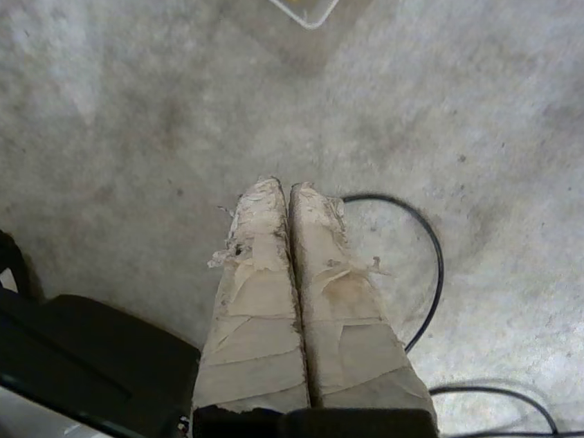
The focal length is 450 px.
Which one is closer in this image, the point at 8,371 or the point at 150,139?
the point at 8,371

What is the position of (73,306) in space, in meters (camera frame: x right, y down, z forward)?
(-0.235, 0.093, 0.455)

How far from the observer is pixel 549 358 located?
1.888 feet

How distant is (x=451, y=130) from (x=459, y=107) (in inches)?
0.90

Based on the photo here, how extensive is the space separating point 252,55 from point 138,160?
0.526ft

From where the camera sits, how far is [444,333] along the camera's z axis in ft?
1.813

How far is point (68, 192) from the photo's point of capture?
1.536 ft

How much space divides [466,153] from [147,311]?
1.299ft

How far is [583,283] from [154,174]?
1.641 feet

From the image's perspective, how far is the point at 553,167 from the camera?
1.597 ft

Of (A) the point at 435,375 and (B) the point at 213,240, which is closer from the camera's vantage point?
(B) the point at 213,240

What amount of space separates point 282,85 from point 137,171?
0.579 feet

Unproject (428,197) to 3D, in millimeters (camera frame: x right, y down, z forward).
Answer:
(143, -23, 489)

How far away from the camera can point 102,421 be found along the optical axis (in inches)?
11.71

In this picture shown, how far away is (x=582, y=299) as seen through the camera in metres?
0.549

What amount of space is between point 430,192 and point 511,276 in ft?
0.476

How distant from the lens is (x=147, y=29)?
41.6 centimetres

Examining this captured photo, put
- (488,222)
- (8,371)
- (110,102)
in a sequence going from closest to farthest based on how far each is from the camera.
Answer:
1. (8,371)
2. (110,102)
3. (488,222)

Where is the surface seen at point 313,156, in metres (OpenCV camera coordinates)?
(0.020, -0.064, 0.467)

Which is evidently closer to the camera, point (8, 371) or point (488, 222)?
point (8, 371)

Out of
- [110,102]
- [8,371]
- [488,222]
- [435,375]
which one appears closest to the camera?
[8,371]

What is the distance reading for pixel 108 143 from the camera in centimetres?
45.2

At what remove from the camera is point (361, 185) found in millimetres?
481
